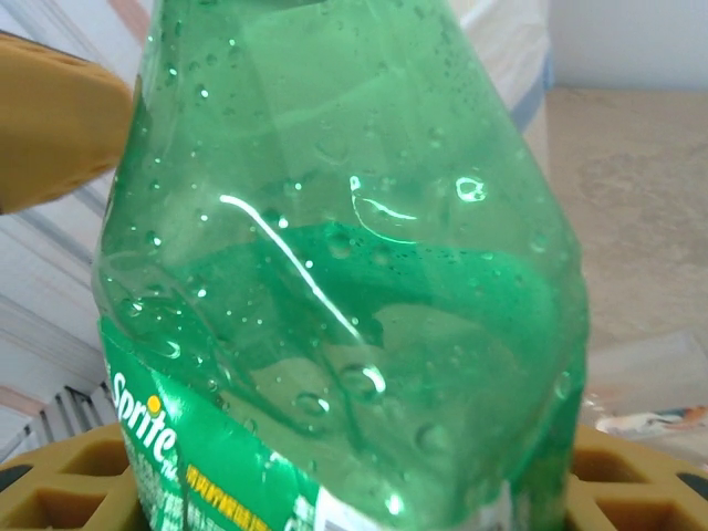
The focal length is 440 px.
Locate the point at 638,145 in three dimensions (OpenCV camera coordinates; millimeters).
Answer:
(331, -135, 497)

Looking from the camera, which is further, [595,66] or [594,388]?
[595,66]

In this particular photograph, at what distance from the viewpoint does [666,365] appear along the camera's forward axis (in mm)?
352

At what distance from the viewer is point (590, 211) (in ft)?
1.546

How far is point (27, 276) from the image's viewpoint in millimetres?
618

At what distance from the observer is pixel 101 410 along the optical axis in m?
0.645

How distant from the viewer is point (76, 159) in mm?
134

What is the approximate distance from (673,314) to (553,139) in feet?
0.914

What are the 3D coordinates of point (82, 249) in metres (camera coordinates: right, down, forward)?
(-0.406, -0.020, 0.654)

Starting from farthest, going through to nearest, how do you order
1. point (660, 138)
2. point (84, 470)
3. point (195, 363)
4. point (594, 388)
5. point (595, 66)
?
point (595, 66)
point (660, 138)
point (594, 388)
point (84, 470)
point (195, 363)

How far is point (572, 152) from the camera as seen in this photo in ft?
1.754

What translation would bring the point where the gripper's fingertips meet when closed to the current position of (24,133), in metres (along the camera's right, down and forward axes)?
(-0.099, -0.073, 0.036)

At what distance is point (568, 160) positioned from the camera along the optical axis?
0.529m

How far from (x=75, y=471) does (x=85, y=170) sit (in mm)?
104

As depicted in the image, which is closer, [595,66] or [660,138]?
[660,138]

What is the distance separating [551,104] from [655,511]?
2.142ft

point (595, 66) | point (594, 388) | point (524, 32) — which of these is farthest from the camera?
point (595, 66)

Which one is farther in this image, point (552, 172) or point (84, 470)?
point (552, 172)

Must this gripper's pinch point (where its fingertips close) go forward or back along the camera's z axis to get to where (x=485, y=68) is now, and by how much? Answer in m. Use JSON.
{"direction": "forward", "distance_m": 0.134}

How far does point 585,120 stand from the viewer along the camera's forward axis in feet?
1.831

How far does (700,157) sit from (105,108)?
21.67 inches

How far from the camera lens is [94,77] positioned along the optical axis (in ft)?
0.419

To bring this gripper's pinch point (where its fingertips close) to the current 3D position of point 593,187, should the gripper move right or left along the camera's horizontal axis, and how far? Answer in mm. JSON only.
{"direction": "right", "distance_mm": 274}

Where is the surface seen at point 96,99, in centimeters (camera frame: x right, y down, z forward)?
(-7.6, -4.9, 12.8)

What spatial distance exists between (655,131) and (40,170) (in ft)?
1.938

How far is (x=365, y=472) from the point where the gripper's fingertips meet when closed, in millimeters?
58

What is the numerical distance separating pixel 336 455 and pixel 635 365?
408 millimetres
